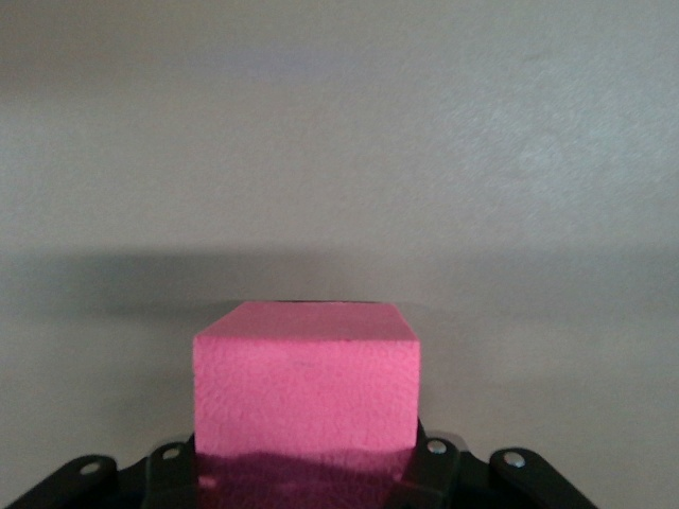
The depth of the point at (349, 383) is 0.11m.
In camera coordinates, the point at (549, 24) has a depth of 0.16m.
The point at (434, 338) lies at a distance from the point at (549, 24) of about 0.14m.
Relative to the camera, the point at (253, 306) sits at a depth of 0.16m.
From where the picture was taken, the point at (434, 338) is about 0.18m away.
